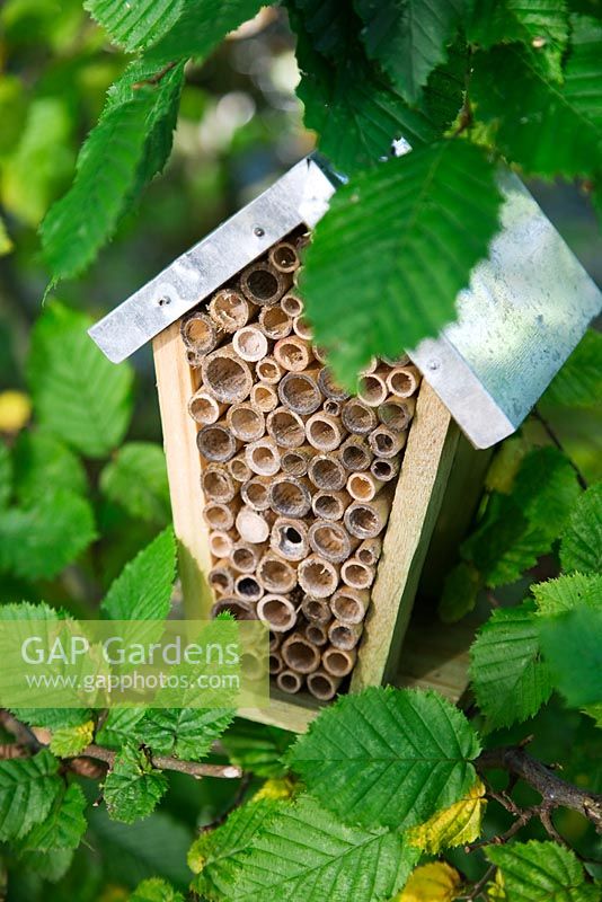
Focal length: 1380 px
**Question:** Determine whether the bundle of hollow stems is narrower than 2 inches. True or false?
**Answer:** false

**Question:** How much jaw opening does the twig @ (559, 445) require? Reply in plain English.
**Answer:** Probably around 0.1 inches.

**Question:** Looking at the picture, what's the actual width of the bamboo tube @ (227, 376)? Reply in plain English.
**Answer:** Roughly 0.7 inches.

**Question:** need distance the twig @ (559, 445) to the branch @ (164, 763)
Reply in plain English.
**Answer:** 8.1 inches

